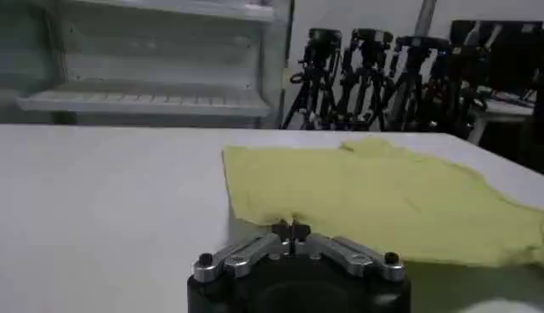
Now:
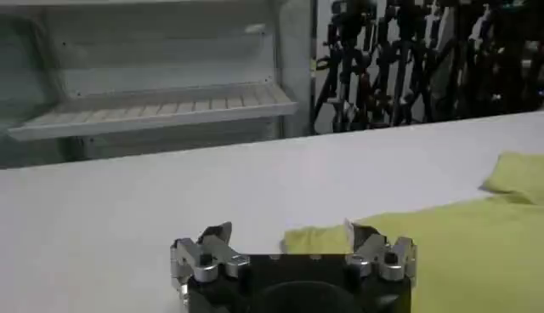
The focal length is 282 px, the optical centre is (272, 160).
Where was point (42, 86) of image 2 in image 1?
[46, 65]
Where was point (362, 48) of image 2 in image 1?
[328, 70]
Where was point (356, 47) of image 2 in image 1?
[325, 68]
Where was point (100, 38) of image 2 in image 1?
[105, 31]
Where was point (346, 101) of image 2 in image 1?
[313, 112]
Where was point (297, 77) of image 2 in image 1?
[273, 88]
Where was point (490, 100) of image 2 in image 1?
[428, 126]
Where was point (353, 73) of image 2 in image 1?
[320, 89]
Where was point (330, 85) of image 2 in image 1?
[302, 97]
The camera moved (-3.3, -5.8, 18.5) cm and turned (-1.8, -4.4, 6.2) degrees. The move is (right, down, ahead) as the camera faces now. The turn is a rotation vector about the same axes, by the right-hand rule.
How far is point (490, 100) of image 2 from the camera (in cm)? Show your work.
Same point in image 1: (428, 126)
Lens distortion: small
Without the rotation = (428, 126) rotated by (1.8, 4.4, -6.2) degrees = (453, 96)
Disparity in x = 453 - 490 = -37 px
Pixels from centre = 453 - 272 = 181 px
Depth = (focal length * move right - pixels from centre * move ahead) / disparity = (282 * (-3.3) - 181 * 18.5) / (-37) = (-930.6 - 3348.5) / (-37) = -4279.1 / (-37) = 115.7 cm
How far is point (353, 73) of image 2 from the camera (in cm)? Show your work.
Same point in image 1: (320, 89)
Lens distortion: small
Without the rotation = (320, 89) rotated by (1.8, 4.4, -6.2) degrees = (334, 72)
Disparity in x = 334 - 353 = -19 px
Pixels from centre = 334 - 272 = 62 px
Depth = (focal length * move right - pixels from centre * move ahead) / disparity = (282 * (-3.3) - 62 * 18.5) / (-19) = (-930.6 - 1147) / (-19) = -2077.6 / (-19) = 109.3 cm
